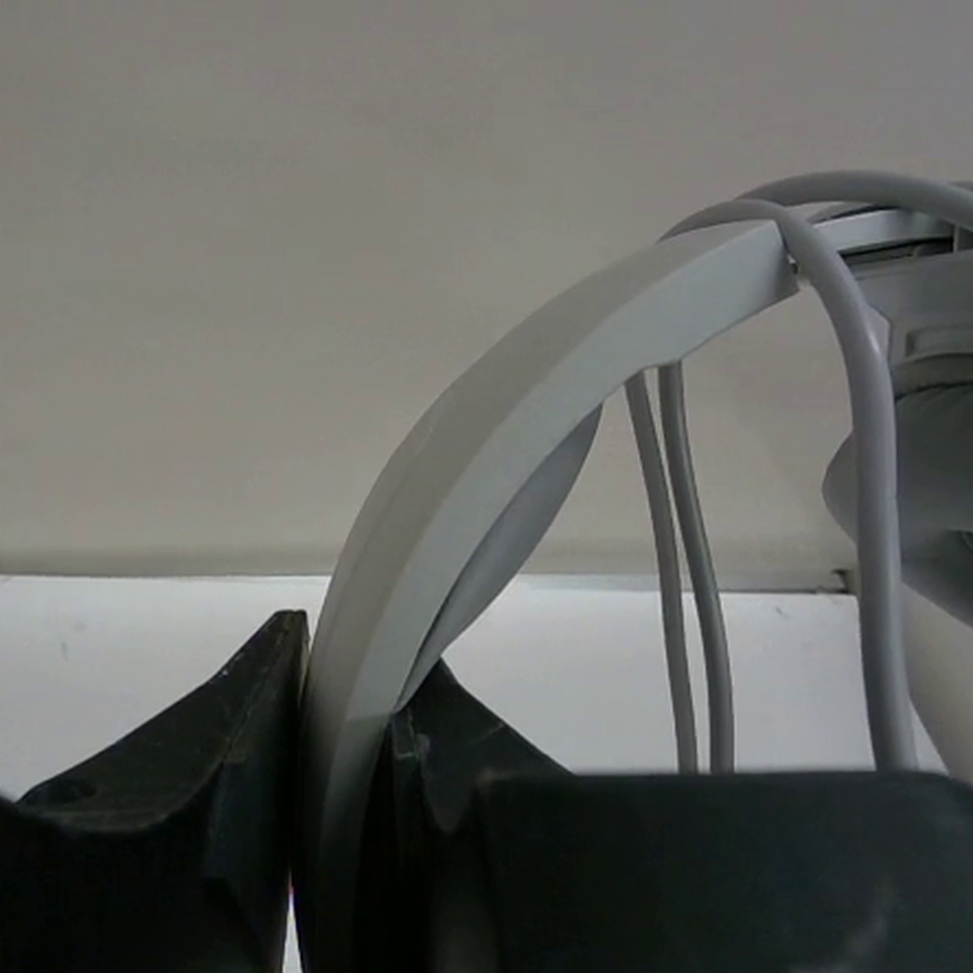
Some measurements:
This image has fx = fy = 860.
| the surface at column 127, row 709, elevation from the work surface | 0.0 cm |
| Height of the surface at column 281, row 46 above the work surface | 43.0 cm |
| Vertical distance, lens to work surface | 62.1 cm |
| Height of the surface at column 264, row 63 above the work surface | 42.1 cm |
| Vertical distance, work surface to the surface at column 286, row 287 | 29.4 cm |
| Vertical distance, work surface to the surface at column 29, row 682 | 0.0 cm |
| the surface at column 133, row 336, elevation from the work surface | 24.7 cm |
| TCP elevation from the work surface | 49.4 cm |
